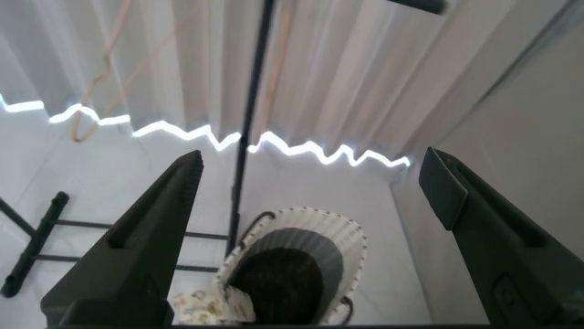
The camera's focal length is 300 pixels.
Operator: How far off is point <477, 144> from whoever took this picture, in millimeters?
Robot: 1222 mm
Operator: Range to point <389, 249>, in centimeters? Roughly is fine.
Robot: 143 cm
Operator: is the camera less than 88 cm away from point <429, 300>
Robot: nope
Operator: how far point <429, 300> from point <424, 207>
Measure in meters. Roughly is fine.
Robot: 0.41 m
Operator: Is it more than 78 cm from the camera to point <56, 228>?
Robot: yep
